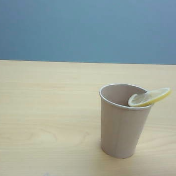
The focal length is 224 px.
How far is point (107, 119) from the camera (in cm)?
31.2
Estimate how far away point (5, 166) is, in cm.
31.4
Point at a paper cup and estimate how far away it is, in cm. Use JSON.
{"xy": [123, 121], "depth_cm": 29.6}
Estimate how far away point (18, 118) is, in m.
0.42
